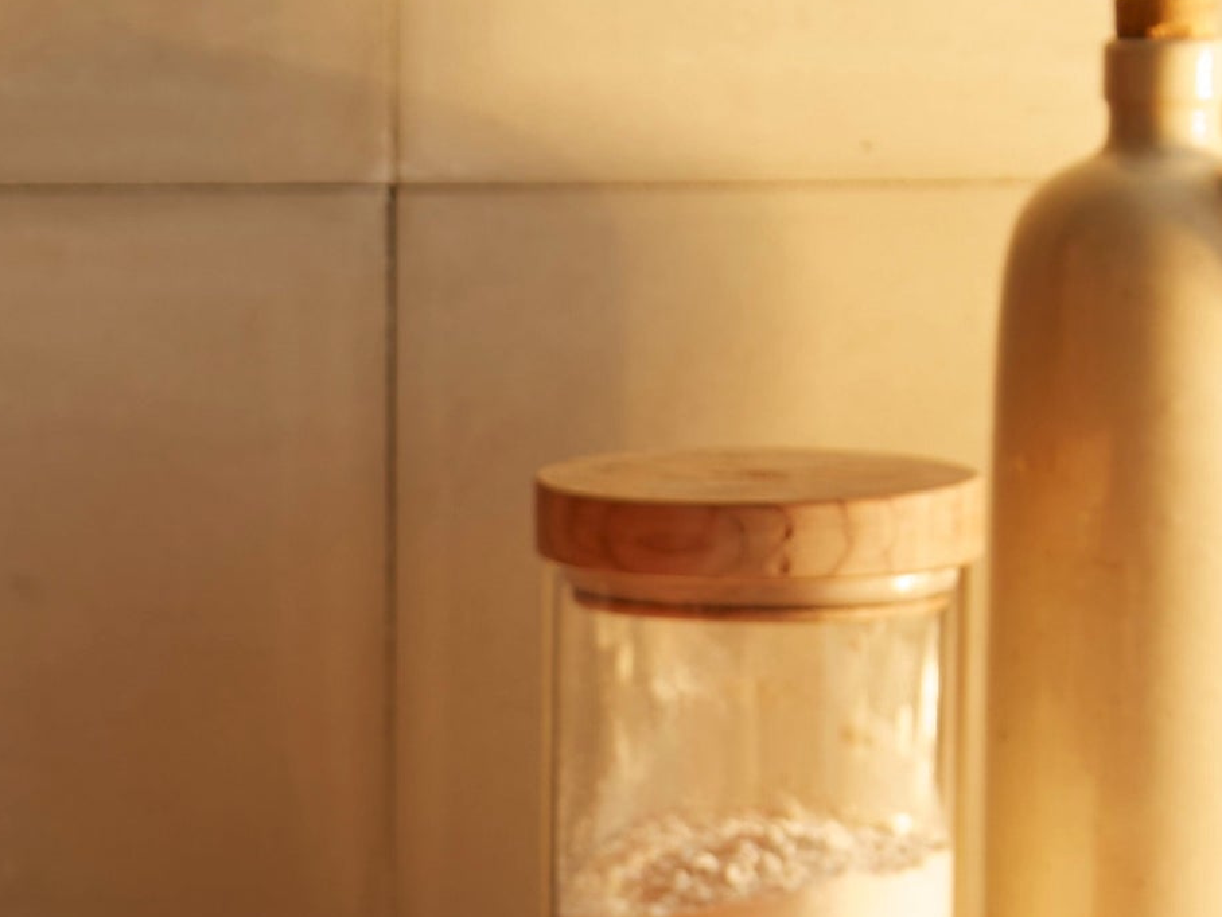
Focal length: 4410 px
distance from camera to the ceramic bottle at x=1162, y=570: 114 cm
est. length of the wooden jar lid at x=759, y=512: 11 cm
